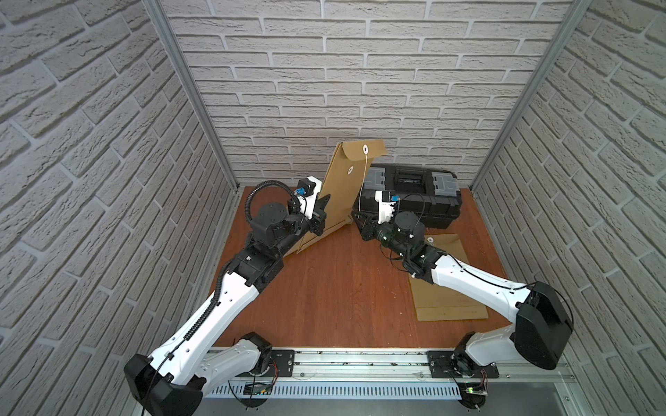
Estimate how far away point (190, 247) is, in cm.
92.1
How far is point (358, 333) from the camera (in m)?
0.816
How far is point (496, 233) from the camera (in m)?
1.106
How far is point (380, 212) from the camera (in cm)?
67.9
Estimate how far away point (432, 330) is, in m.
0.830
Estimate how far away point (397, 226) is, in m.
0.587
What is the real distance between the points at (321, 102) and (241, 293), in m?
0.752
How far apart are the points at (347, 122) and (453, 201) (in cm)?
51.8
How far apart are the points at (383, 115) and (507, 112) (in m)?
0.481
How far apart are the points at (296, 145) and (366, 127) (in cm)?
31.3
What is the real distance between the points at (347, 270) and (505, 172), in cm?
76.8
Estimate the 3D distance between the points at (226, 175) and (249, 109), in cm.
35.4
